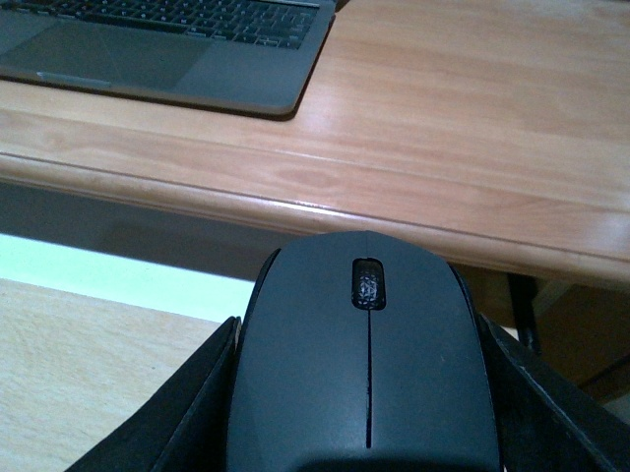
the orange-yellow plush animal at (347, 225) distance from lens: Not in the image.
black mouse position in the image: (366, 374)
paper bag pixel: Not visible.
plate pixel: Not in frame.
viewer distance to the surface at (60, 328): 22 centimeters.
